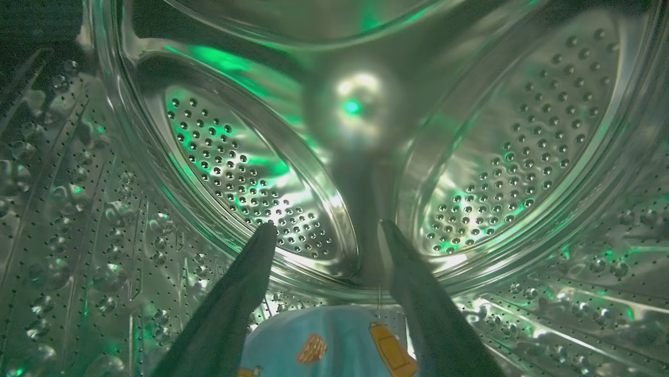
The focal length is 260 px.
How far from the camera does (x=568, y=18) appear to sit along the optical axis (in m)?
0.18

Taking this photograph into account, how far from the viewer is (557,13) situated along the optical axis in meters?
0.18

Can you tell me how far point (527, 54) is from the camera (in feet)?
0.64

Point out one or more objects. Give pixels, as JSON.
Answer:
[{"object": "clothes", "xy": [329, 340]}]
